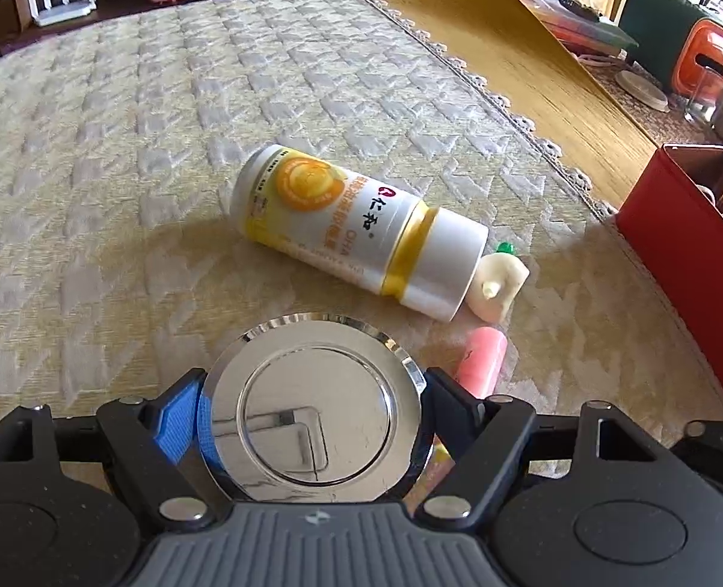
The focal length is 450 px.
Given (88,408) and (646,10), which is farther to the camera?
(646,10)

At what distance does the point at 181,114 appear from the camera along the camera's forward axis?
271mm

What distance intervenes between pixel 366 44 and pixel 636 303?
12.55 inches

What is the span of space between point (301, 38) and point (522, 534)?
1.373 feet

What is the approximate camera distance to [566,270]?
234 mm

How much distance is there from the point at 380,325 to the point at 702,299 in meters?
0.20

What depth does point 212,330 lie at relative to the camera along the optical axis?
0.18m

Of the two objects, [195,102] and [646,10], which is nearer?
[195,102]

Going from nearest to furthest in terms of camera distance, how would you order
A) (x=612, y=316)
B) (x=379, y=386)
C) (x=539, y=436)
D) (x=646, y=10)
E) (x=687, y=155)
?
1. (x=539, y=436)
2. (x=379, y=386)
3. (x=612, y=316)
4. (x=687, y=155)
5. (x=646, y=10)

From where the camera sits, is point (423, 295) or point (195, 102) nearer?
point (423, 295)

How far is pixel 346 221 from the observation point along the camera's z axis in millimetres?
174

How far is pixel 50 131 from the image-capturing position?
0.807 feet

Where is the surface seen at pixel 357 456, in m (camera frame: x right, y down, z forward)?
(0.000, 0.046, 0.120)

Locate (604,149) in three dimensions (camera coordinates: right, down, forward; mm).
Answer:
(213, -119, 334)

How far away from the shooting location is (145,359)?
6.59 inches

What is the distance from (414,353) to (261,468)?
0.299 feet

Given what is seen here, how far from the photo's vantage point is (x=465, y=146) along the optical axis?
29.0 centimetres

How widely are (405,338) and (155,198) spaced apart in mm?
150

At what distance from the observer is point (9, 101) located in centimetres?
26.5

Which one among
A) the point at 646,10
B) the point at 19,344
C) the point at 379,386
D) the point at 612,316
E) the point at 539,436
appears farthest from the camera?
the point at 646,10

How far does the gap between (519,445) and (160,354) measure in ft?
0.47

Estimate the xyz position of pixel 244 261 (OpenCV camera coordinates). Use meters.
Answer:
(-0.054, -0.015, 0.205)

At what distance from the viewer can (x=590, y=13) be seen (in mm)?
456
